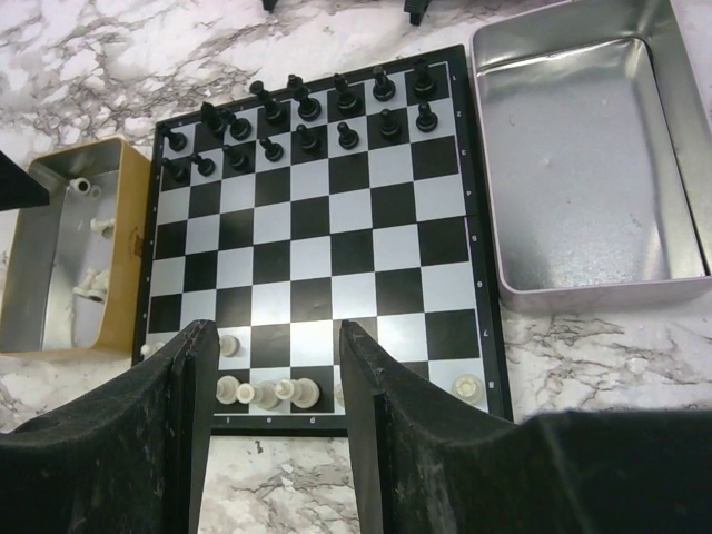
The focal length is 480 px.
Taken left-right from the claw, the silver tray at pixel [616, 238] is located 21 cm right.
Relative to the gripper, the chequered board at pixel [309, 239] is on the right.
